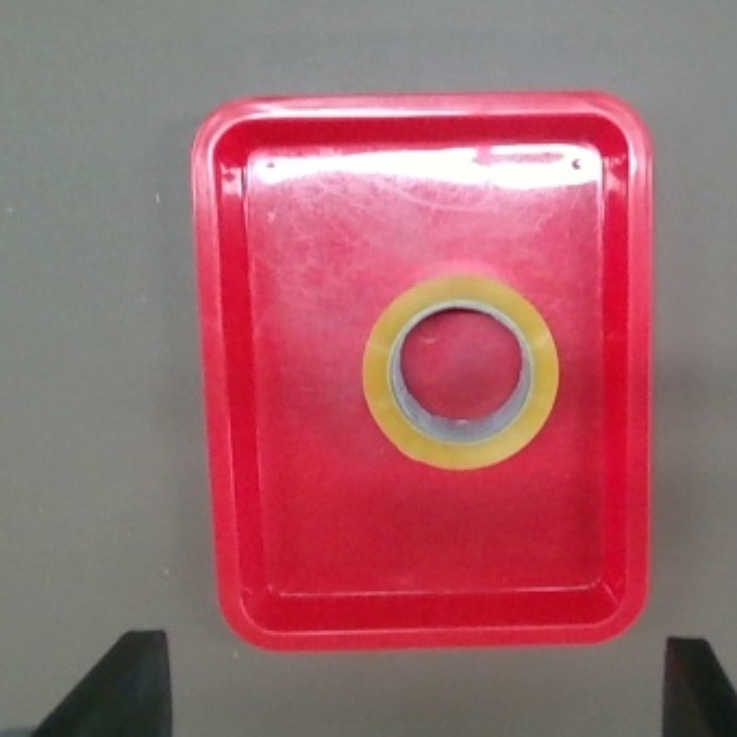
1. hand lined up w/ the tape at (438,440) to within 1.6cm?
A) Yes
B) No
B) No
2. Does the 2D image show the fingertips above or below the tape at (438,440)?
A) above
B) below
B) below
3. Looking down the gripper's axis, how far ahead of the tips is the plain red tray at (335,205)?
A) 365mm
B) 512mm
A) 365mm
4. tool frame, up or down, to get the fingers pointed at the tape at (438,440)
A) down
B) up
A) down
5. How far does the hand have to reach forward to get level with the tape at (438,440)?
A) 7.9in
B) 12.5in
B) 12.5in
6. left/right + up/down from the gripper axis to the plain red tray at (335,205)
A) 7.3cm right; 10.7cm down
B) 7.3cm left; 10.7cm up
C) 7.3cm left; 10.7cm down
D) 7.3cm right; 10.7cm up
B) 7.3cm left; 10.7cm up
